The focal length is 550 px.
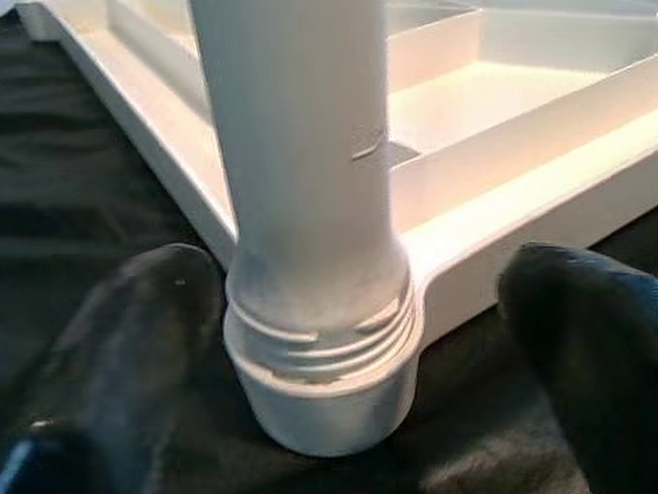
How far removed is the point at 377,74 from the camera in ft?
0.280

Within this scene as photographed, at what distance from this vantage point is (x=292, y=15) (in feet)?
0.242

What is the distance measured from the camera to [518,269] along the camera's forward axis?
0.317ft

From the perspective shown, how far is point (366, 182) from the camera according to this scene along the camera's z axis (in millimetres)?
94

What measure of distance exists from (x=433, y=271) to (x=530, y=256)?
46 millimetres

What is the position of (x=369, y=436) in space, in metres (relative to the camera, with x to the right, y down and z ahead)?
(0.009, 0.044, 0.128)

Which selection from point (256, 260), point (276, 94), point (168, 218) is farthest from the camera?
point (168, 218)

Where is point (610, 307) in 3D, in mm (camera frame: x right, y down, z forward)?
(37, 8, 73)

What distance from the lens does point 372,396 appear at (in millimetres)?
117

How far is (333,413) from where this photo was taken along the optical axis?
118 mm

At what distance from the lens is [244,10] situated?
7.4cm

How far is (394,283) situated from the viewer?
113mm

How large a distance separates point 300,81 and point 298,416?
7.3cm

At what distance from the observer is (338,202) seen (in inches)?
3.71

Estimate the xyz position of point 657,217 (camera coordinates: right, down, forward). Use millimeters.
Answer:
(111, -10, 186)

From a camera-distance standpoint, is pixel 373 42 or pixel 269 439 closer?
pixel 373 42

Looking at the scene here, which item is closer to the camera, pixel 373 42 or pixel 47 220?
pixel 373 42

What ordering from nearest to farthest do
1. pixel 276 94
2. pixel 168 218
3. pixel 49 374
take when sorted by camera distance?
1. pixel 49 374
2. pixel 276 94
3. pixel 168 218

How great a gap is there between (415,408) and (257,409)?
0.041 m

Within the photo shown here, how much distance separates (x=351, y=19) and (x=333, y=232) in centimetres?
3.7

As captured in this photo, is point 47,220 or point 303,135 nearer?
point 303,135

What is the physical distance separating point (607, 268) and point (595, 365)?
14 millimetres

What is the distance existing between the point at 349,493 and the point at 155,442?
0.067 m
